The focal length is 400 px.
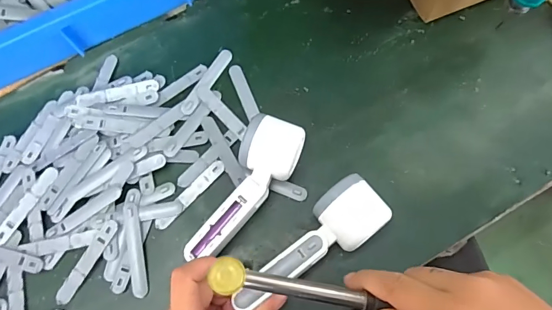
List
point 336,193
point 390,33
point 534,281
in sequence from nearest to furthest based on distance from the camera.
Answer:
point 336,193
point 390,33
point 534,281

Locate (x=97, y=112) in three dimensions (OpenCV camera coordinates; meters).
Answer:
(-0.199, -0.047, 0.446)

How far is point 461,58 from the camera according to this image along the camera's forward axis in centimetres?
46.7

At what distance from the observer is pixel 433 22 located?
0.482 meters

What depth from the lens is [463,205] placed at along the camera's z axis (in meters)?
0.406

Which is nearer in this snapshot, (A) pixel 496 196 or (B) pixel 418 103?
(A) pixel 496 196

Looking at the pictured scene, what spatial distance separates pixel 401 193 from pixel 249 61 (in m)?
0.233

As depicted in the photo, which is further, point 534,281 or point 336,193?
point 534,281

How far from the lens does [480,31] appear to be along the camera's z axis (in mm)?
473

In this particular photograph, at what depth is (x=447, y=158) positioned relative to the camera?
0.430 meters

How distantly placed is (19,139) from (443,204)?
1.553 ft

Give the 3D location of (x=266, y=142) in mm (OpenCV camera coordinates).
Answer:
(-9, -13, 408)

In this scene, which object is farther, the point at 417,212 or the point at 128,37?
the point at 128,37

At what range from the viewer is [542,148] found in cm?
43.0

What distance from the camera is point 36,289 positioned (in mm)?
408

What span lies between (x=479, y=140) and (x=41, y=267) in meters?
0.484

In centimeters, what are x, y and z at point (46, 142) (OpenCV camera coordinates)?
(-26.3, -1.5, 45.8)

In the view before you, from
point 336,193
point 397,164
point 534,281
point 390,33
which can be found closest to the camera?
point 336,193

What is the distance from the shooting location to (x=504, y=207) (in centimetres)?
40.8

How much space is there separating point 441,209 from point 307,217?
13.7 cm

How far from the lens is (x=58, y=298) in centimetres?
40.3

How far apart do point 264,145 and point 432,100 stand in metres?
0.202

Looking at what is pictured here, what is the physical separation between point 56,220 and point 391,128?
37.9 cm
